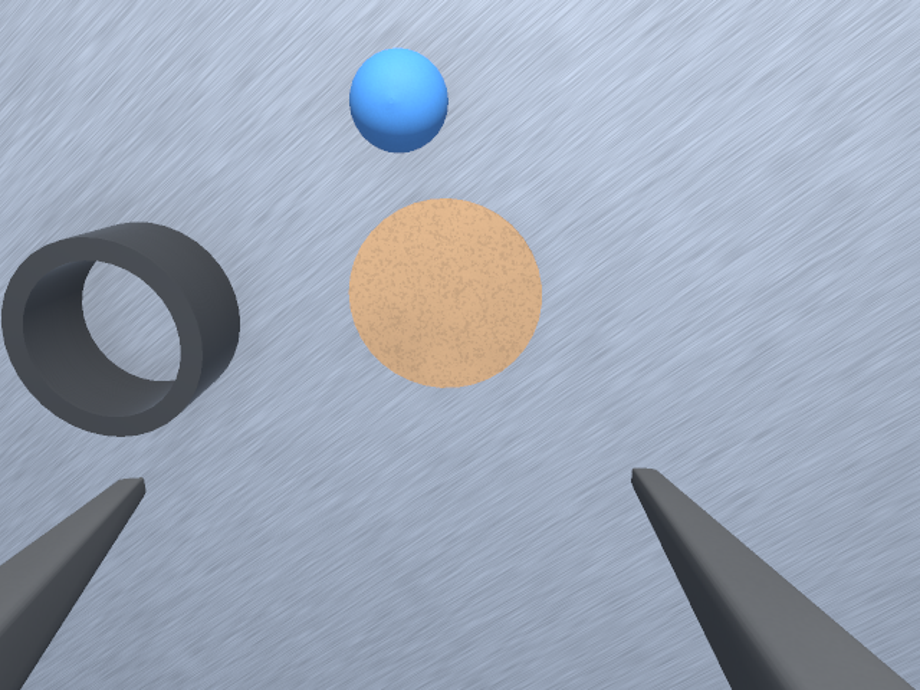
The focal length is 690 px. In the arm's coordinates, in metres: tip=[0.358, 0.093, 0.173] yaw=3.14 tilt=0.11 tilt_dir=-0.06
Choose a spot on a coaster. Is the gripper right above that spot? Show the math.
Coaster: pixel (444, 293)
Spot straight below the gripper: (450, 284)
Error right in the picture ≈ -0.003 m
Error up in the picture ≈ -0.005 m
Picture right, in the arm's axes = (cos(yaw), sin(yaw)) = (cos(3.14), sin(3.14)) = (-1.000, 0.002)
Picture up, in the arm's axes = (-sin(yaw), cos(yaw)) = (-0.002, -1.000)
Move = error right × picture right + error up × picture up = -0.003 × (-1.000, 0.002) + (-0.005) × (-0.002, -1.000) = (0.003, 0.005) m
Target = tip + move = (0.358, 0.093) + (0.003, 0.005) = (0.361, 0.098) m
Length of the move = √(0.003² + 0.005²) = 0.006 m
Lined up (within 0.02 m)? 0.006 < 0.02, so yes
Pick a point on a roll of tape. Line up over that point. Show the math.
Roll of tape: pixel (71, 351)
Spot straight below the gripper: (450, 284)
Error right in the picture ≈ -0.194 m
Error up in the picture ≈ -0.032 m
Picture right, in the arm's axes = (cos(yaw), sin(yaw)) = (cos(3.14), sin(3.14)) = (-1.000, 0.002)
Picture up, in the arm's axes = (-sin(yaw), cos(yaw)) = (-0.002, -1.000)
Move = error right × picture right + error up × picture up = -0.194 × (-1.000, 0.002) + (-0.032) × (-0.002, -1.000) = (0.194, 0.032) m
Target = tip + move = (0.358, 0.093) + (0.194, 0.032) = (0.552, 0.125) m
Length of the move = √(0.194² + 0.032²) = 0.197 m
Lined up before the move (within 0.02 m)? 0.197 ≥ 0.02, so no
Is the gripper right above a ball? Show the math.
Ball: pixel (398, 101)
Spot straight below the gripper: (450, 284)
Error right in the picture ≈ -0.017 m
Error up in the picture ≈ 0.084 m
Picture right, in the arm's axes = (cos(yaw), sin(yaw)) = (cos(3.14), sin(3.14)) = (-1.000, 0.002)
Picture up, in the arm's axes = (-sin(yaw), cos(yaw)) = (-0.002, -1.000)
Move = error right × picture right + error up × picture up = -0.017 × (-1.000, 0.002) + 0.084 × (-0.002, -1.000) = (0.017, -0.084) m
Target = tip + move = (0.358, 0.093) + (0.017, -0.084) = (0.375, 0.009) m
Length of the move = √(0.017² + (-0.084)²) = 0.086 m
Lined up (within 0.02 m)? 0.086 ≥ 0.02, so no
